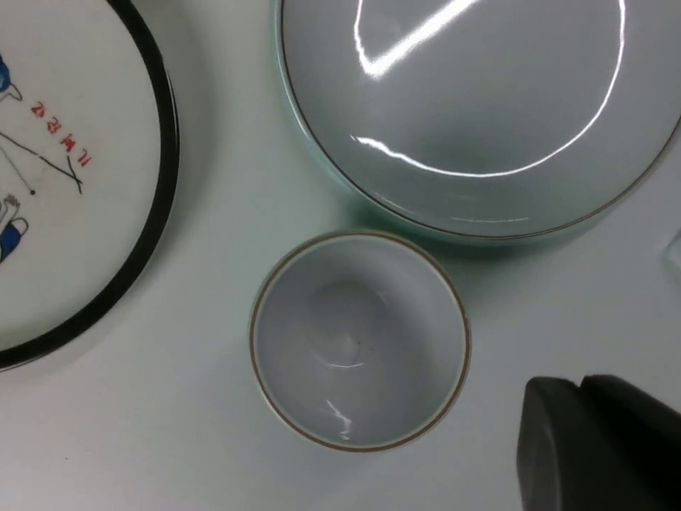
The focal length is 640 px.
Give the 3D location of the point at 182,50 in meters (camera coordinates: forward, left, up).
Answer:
(0.282, 0.069, 0.090)

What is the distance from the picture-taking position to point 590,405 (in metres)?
0.104

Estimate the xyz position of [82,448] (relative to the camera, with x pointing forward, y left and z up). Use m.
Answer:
(0.273, 0.111, -0.083)

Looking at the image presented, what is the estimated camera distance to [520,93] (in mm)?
283

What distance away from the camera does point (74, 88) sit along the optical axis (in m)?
0.269

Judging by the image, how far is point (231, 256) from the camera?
280 mm

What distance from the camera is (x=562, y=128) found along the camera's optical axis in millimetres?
282

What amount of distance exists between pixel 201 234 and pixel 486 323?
0.432 ft

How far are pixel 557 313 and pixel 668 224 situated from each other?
6.4 centimetres

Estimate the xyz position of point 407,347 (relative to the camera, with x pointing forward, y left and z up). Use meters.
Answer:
(0.280, -0.029, -0.040)

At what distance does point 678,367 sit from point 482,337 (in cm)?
8.8

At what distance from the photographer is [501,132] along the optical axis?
281 millimetres

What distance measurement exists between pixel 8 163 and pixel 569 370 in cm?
25.7

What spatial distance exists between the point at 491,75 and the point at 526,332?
11.4 centimetres

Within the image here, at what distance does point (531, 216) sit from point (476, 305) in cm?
4.5

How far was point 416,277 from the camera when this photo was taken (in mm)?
275

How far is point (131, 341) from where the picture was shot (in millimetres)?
276

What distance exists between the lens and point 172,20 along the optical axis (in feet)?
0.928
